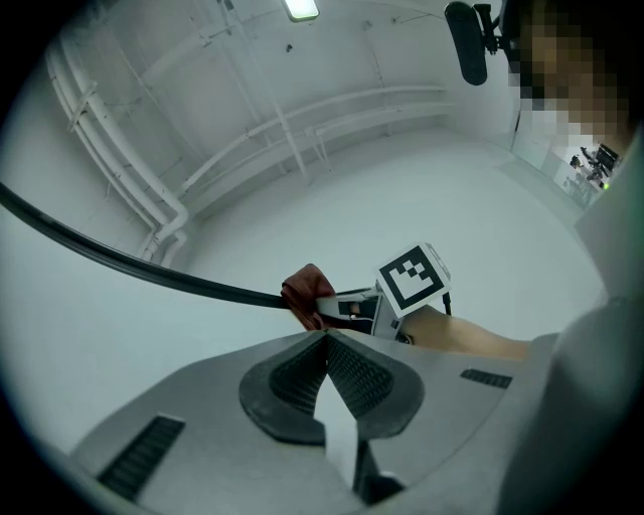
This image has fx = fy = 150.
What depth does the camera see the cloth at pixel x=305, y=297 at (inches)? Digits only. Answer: 10
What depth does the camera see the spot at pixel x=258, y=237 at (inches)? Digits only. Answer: 45
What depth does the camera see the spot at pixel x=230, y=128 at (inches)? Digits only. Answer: 47
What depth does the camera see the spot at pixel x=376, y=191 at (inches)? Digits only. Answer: 40
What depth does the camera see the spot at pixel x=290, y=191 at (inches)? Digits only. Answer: 54
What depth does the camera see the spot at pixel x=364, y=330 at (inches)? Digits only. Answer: 8
